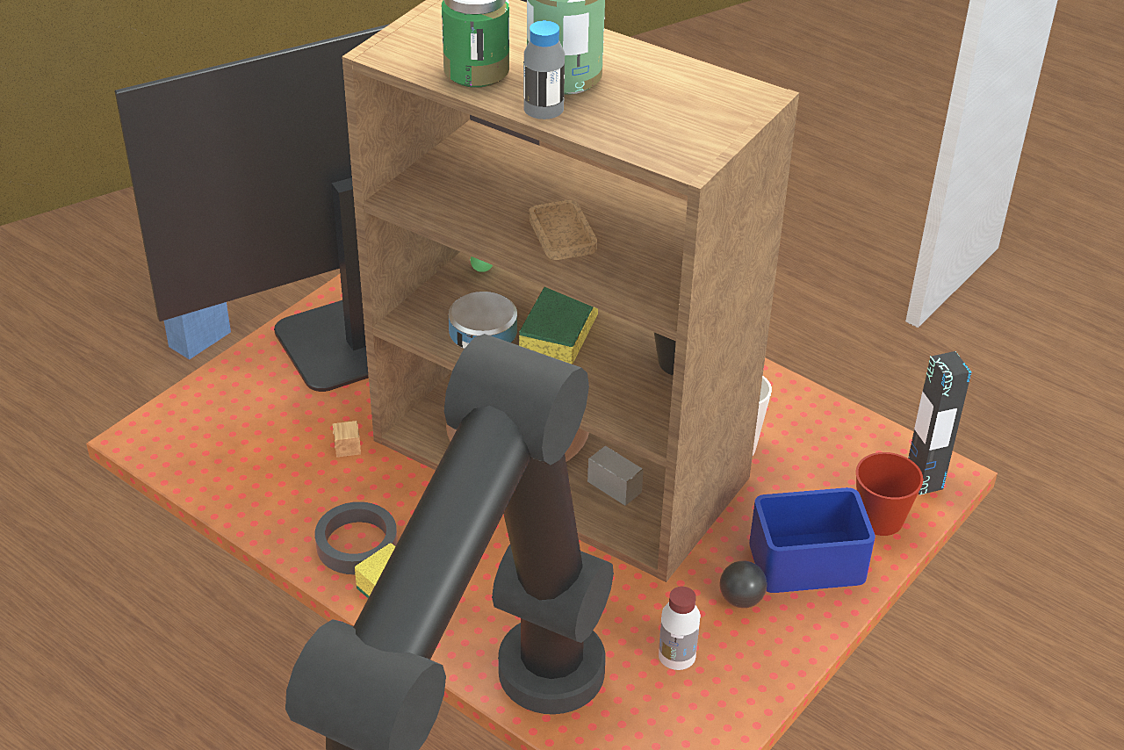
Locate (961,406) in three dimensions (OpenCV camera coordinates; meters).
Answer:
(0.497, 0.039, 2.030)

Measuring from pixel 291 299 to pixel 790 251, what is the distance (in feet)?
3.924

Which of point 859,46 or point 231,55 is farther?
point 859,46

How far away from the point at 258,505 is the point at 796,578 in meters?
0.685

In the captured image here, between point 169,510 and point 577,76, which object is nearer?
point 577,76

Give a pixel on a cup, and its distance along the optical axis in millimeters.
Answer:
(888, 489), 2091 millimeters

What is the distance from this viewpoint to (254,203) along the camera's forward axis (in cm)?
210.3

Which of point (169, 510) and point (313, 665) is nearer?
point (313, 665)

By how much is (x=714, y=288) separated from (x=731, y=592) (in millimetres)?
398

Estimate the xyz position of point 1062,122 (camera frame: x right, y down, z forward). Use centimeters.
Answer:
(135.0, -68.0, 440.2)

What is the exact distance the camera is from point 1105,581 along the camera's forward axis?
316.4cm

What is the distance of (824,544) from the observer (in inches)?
76.73

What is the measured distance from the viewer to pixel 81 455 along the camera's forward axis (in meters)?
3.380

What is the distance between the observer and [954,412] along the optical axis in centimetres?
203.3

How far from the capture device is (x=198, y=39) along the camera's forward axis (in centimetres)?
396.7

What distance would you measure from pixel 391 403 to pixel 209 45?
2.119 meters

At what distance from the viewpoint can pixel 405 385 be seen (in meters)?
2.169

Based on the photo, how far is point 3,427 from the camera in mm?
3440

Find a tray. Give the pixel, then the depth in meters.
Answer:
(562,229), 1.877 meters
